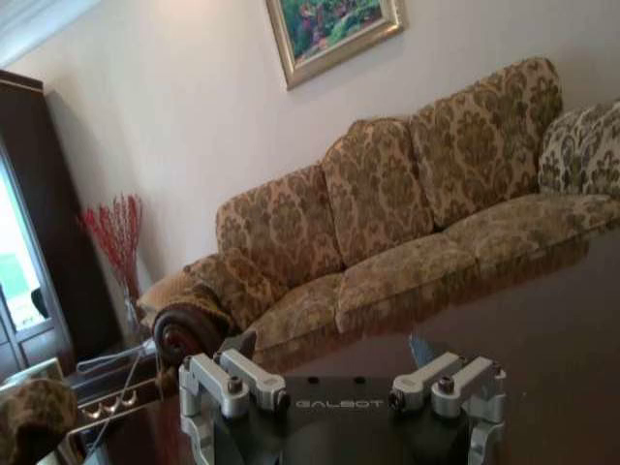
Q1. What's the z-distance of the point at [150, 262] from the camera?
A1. 95.2 inches

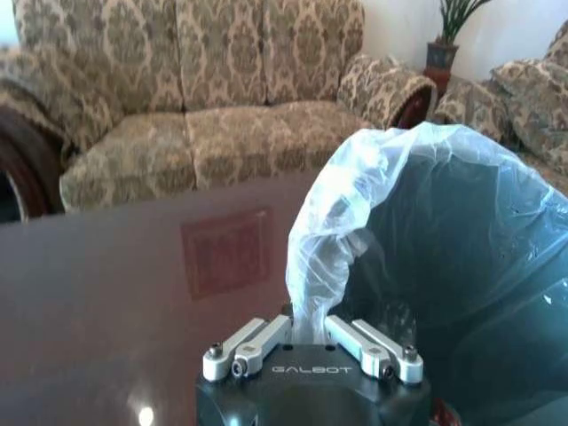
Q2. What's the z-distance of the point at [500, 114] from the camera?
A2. 59.2 inches

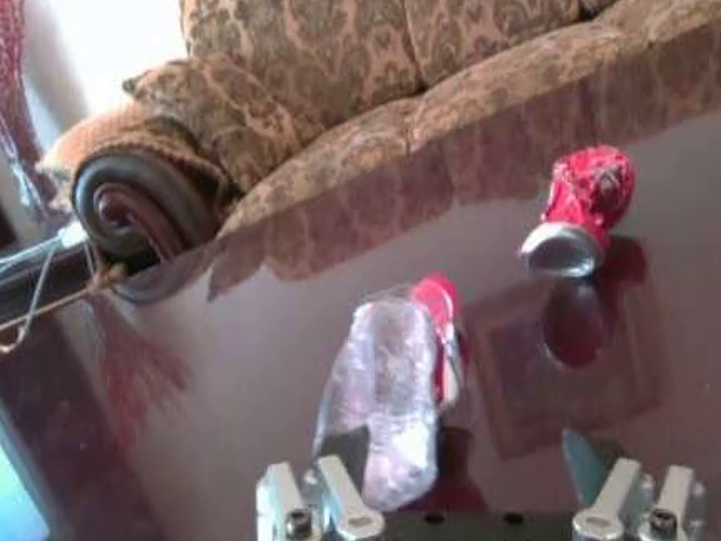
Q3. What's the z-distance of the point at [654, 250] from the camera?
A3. 13.8 inches

